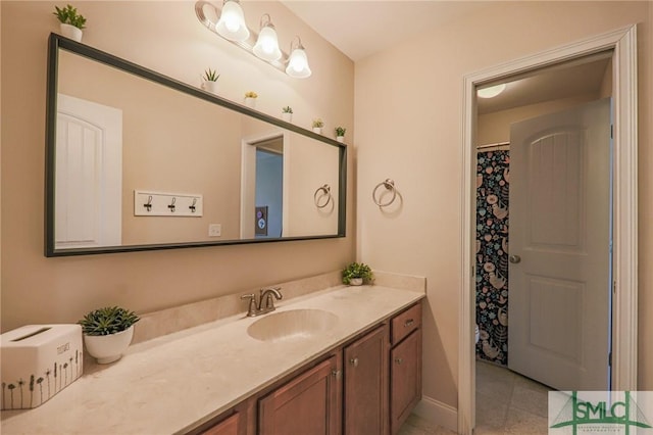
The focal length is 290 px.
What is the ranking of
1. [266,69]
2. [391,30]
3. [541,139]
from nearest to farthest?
[266,69] < [391,30] < [541,139]

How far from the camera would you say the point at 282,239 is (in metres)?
1.61

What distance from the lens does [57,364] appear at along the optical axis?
0.75 m

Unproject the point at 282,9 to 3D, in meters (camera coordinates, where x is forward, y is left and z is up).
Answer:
(1.65, 0.26, 1.20)

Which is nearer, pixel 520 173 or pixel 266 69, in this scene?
pixel 266 69

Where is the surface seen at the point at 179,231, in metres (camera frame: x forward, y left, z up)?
(1.19, 0.61, -0.06)

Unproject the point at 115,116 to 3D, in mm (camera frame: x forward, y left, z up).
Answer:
(1018, 752, 359)

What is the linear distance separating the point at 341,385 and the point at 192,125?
1253mm

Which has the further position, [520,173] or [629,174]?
[520,173]

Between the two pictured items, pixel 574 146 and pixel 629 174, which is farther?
pixel 574 146

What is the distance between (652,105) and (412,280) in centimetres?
139

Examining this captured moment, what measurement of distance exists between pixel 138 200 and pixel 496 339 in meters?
2.95

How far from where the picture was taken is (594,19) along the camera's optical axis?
136 centimetres

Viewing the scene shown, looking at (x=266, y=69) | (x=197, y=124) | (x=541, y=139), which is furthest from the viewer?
(x=541, y=139)

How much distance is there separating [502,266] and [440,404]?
4.70 ft

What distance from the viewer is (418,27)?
184 cm

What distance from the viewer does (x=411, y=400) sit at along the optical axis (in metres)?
1.68

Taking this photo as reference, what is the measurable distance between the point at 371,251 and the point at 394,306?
61cm

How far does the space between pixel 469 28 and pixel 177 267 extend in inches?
81.9

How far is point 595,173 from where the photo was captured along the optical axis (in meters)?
1.92

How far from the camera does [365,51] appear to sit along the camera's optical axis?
2090mm

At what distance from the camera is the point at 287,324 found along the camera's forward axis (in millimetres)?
1457

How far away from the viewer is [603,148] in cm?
189
